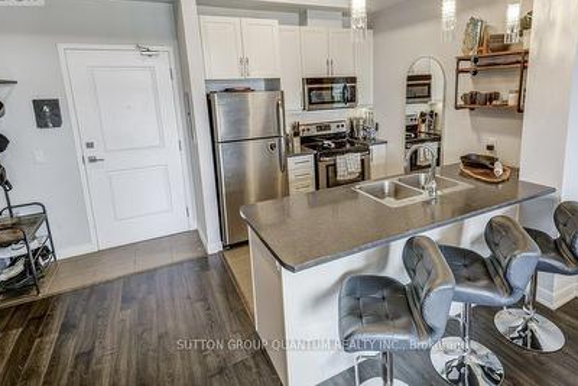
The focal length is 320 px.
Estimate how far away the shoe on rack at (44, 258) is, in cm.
317.4
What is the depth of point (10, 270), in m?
2.865
